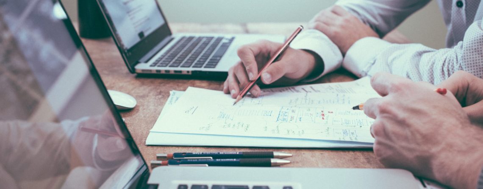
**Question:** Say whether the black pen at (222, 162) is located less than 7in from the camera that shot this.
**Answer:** no

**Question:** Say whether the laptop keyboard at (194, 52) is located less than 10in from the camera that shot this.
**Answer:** no

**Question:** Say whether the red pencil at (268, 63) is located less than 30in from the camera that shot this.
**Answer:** yes

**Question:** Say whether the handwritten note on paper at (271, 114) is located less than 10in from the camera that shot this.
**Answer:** no

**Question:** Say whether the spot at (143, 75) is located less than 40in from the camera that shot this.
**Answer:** yes

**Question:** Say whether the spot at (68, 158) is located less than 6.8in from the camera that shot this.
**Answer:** no

